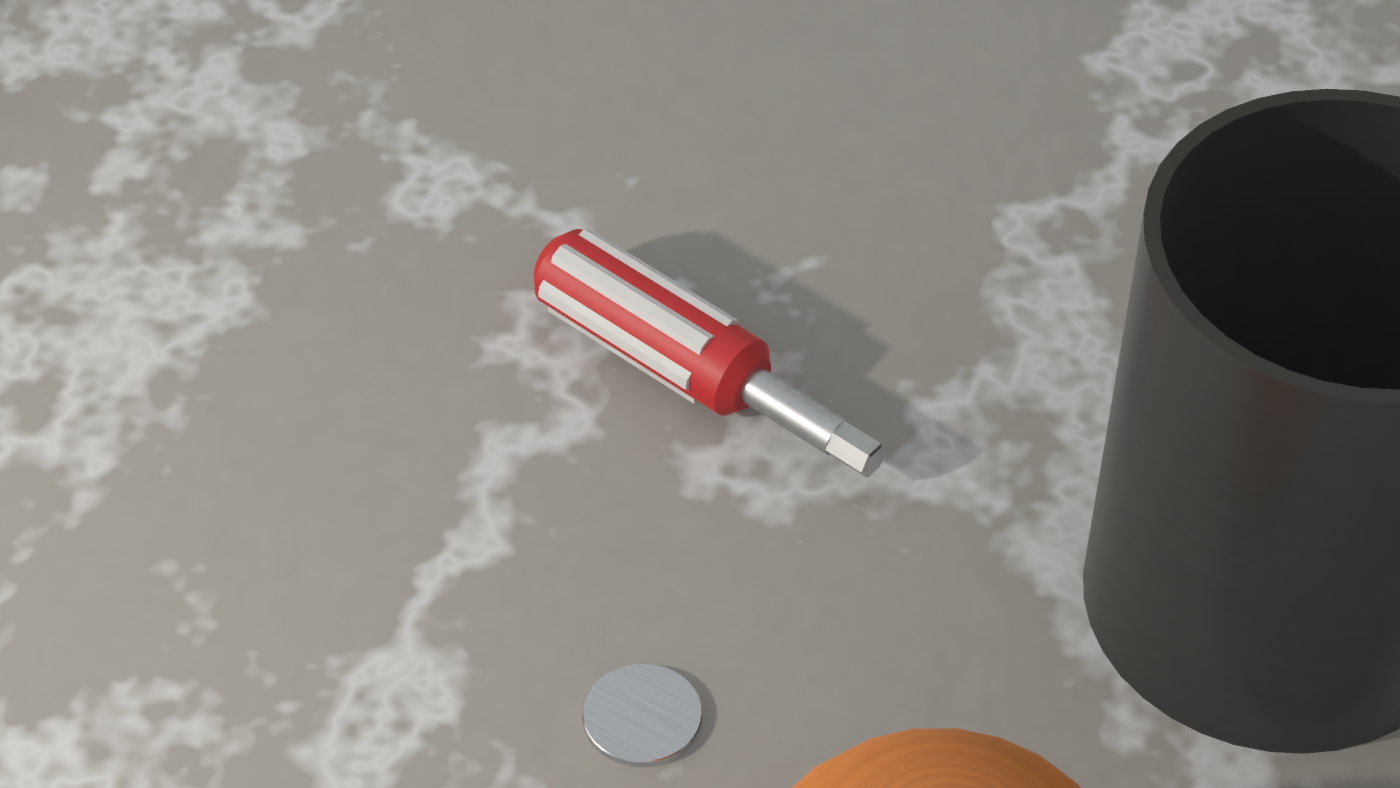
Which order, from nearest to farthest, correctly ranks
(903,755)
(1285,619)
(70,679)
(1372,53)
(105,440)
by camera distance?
(903,755)
(1285,619)
(70,679)
(105,440)
(1372,53)

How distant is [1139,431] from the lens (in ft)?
1.843

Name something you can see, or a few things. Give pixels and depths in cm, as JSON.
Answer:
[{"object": "coin", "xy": [642, 715], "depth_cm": 59.8}]

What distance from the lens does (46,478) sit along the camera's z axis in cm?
63.9

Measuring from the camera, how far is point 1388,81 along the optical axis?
0.723m

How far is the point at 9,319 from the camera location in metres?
0.668

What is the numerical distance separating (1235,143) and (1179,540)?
75 mm

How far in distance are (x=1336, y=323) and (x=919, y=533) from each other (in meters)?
0.095

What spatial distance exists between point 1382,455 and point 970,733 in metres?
0.086

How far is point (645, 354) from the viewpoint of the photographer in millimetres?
646

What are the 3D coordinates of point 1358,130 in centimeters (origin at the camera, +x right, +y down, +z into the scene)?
(12.4, -5.0, 57.1)

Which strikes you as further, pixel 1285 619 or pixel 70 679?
pixel 70 679

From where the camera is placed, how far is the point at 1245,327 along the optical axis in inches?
24.08

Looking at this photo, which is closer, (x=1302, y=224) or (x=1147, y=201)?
(x=1147, y=201)

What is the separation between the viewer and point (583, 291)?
2.144 feet

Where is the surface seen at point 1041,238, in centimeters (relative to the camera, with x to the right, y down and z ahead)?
(7.7, -3.5, 68.7)

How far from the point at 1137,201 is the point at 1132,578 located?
0.136 metres

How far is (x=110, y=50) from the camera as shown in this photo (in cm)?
72.6
